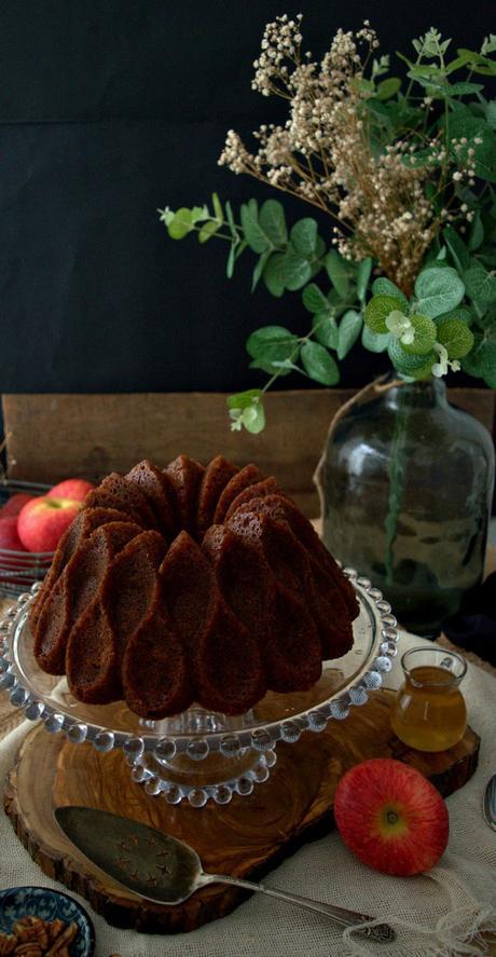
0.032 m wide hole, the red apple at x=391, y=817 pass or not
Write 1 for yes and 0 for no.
0

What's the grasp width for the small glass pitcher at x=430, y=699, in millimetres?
around 50 mm

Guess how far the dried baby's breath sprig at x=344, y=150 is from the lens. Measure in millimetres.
around 1090 mm

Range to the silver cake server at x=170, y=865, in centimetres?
around 85.0 cm

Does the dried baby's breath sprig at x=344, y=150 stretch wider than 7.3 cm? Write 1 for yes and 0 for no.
1

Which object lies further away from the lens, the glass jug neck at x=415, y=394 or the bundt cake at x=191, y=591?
the glass jug neck

